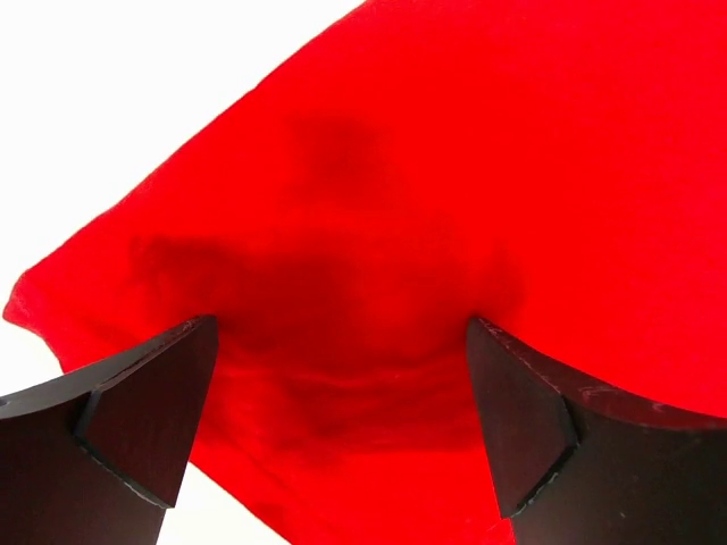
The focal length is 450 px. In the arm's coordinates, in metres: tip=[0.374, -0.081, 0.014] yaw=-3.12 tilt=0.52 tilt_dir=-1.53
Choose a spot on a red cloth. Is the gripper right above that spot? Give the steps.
Red cloth: at (511, 161)
Spot straight below the gripper: (339, 326)
Error right in the picture: about 0.051 m
Error up in the picture: about 0.054 m
Picture right, in the arm's axes = (cos(yaw), sin(yaw)) = (cos(-3.12), sin(-3.12)) = (-1.000, -0.022)
Picture up, in the arm's axes = (-sin(yaw), cos(yaw)) = (0.022, -1.000)
Move = error right * picture right + error up * picture up = 0.051 * (-1.000, -0.022) + 0.054 * (0.022, -1.000) = (-0.050, -0.055) m
Goal = tip + move = (0.374, -0.081) + (-0.050, -0.055) = (0.324, -0.136) m
Length of the move = sqrt((-0.050)^2 + (-0.055)^2) = 0.074 m
Lined up (within 0.02 m)? 0.074 >= 0.02, so no
